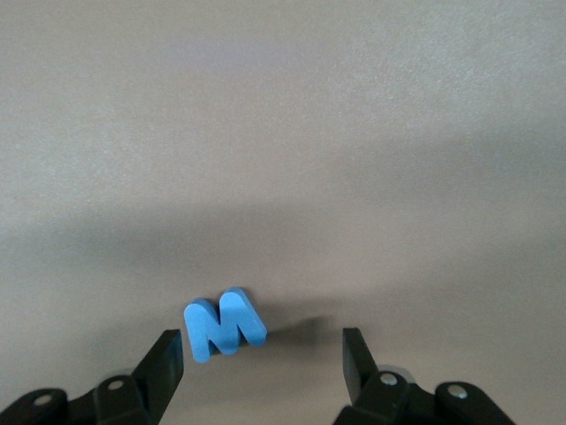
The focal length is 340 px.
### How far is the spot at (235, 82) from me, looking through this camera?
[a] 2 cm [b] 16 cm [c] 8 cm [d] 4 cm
[b] 16 cm

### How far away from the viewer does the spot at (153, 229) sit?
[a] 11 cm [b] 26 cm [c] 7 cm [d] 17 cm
[d] 17 cm

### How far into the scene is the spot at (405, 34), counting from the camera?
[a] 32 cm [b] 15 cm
[b] 15 cm

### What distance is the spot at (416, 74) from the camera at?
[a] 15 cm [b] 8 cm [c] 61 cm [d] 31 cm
[a] 15 cm

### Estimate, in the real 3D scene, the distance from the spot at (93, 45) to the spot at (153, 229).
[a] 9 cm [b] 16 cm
[a] 9 cm

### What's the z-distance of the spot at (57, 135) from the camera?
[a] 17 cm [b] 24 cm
[a] 17 cm

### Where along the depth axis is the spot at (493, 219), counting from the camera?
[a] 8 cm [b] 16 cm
[b] 16 cm

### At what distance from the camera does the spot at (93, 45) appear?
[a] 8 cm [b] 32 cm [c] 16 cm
[c] 16 cm

